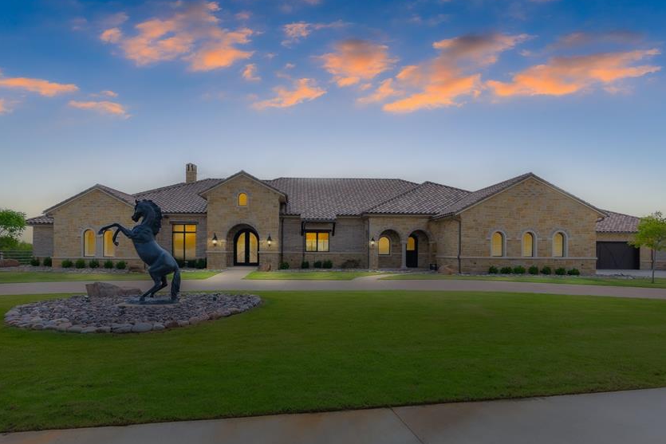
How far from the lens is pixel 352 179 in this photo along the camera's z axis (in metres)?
39.2

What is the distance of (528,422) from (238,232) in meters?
27.8

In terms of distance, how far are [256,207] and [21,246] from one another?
5826 cm

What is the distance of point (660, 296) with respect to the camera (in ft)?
50.9

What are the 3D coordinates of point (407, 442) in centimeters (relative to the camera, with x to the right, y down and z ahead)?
(69, 208, 373)

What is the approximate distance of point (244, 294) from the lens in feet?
42.9

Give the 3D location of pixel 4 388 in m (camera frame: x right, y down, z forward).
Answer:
(-4.15, 2.11, 4.61)

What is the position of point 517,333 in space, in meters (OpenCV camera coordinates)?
(3.77, 2.31, 8.36)

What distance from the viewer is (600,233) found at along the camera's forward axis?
33.9 m

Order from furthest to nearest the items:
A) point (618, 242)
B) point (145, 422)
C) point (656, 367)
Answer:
point (618, 242), point (656, 367), point (145, 422)

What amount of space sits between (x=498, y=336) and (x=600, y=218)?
25.9 meters

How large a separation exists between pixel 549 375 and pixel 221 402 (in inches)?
176

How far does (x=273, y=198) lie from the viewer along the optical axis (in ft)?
91.6

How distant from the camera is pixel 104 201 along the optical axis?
88.5 feet

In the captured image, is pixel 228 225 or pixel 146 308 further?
pixel 228 225

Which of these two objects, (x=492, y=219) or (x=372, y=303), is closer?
(x=372, y=303)

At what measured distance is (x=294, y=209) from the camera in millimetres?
31196

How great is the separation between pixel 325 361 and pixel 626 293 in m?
15.7

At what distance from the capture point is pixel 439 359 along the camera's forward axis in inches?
248

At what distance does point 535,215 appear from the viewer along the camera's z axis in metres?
28.0

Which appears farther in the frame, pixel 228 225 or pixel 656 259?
pixel 656 259

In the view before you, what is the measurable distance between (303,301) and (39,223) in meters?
26.7

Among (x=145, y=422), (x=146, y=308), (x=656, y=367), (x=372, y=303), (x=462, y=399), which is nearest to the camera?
(x=145, y=422)
